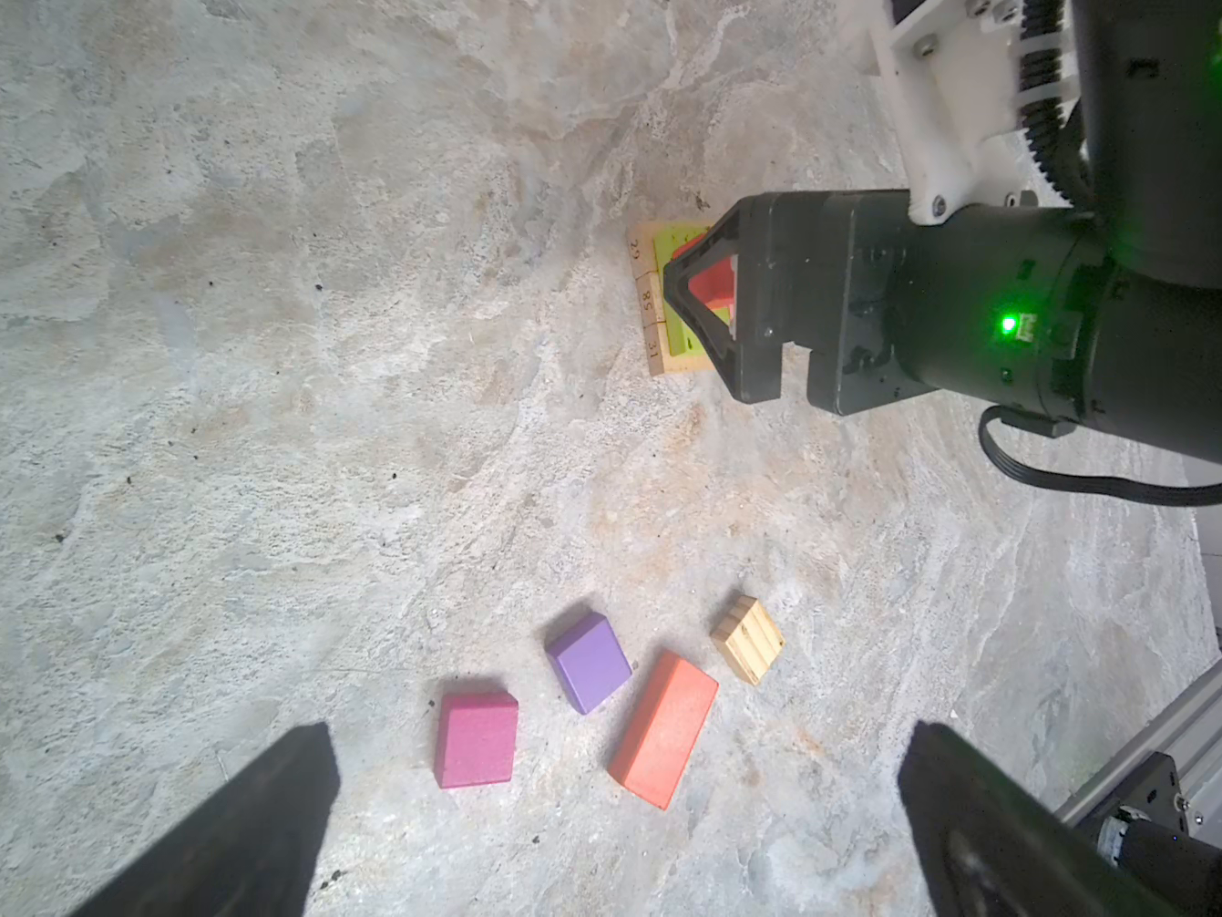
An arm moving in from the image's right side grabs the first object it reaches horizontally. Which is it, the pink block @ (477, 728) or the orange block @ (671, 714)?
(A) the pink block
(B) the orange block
B
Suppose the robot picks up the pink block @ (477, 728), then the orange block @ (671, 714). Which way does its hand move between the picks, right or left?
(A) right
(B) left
A
